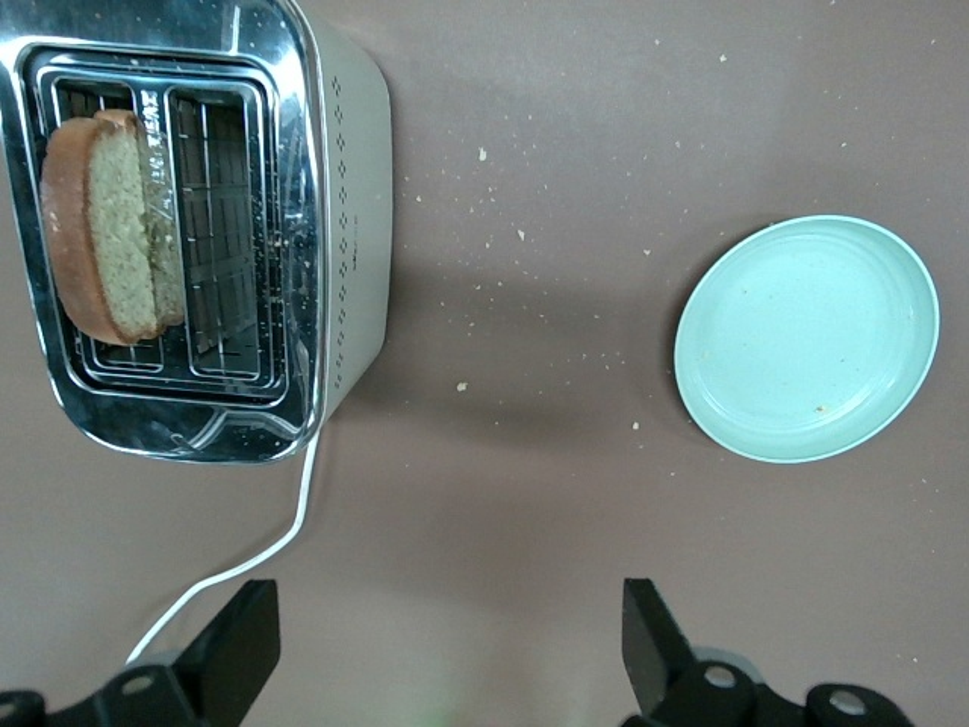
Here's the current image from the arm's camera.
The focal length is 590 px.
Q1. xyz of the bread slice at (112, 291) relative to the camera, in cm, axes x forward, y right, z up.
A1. (25.7, -16.7, 3.5)

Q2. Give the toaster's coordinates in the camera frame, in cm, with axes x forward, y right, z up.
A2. (26.2, -10.3, 11.8)

